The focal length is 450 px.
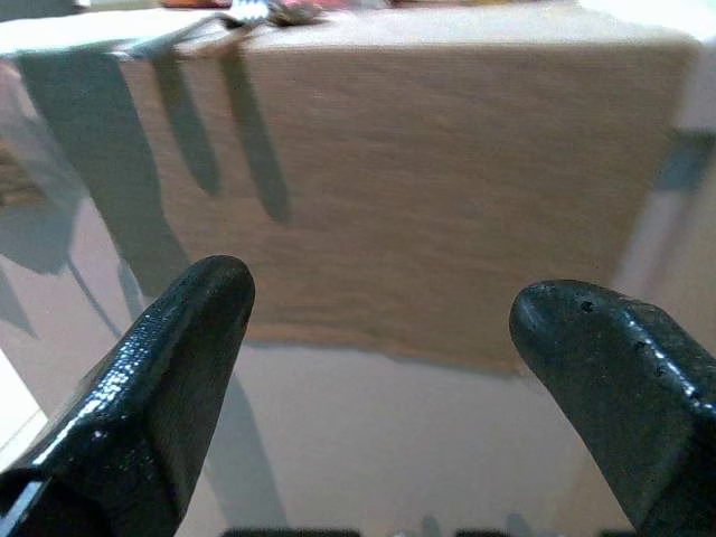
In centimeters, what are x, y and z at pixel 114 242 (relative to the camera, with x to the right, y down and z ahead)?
(-18.1, -1.6, 33.5)

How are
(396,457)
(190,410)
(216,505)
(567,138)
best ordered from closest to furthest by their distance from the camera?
(190,410) < (567,138) < (396,457) < (216,505)

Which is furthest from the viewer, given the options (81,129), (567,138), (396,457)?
(396,457)

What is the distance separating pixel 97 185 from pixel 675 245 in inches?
13.63

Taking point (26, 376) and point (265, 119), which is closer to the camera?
point (265, 119)

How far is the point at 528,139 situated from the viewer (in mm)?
221

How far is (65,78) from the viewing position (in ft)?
0.83

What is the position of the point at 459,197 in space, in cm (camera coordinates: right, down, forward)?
(5.4, -3.6, 24.8)

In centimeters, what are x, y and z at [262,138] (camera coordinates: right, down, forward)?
(-5.4, -7.0, 25.2)

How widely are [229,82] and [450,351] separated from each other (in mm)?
223

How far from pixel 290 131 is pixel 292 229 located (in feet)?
0.21

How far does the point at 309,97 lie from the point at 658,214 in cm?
18.9

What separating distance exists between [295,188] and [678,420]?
232 mm

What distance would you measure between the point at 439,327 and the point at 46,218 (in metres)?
0.30

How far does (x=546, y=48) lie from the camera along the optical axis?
0.649ft

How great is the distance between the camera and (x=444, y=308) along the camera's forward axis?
0.984 feet

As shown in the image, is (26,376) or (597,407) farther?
(26,376)

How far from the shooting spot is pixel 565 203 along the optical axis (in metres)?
0.24

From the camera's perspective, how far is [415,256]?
27.9cm

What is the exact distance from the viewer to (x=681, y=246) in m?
0.24

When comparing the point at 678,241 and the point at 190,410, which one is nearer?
the point at 190,410

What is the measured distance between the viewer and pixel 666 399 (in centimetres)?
6.2

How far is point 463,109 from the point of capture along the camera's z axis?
22.0cm
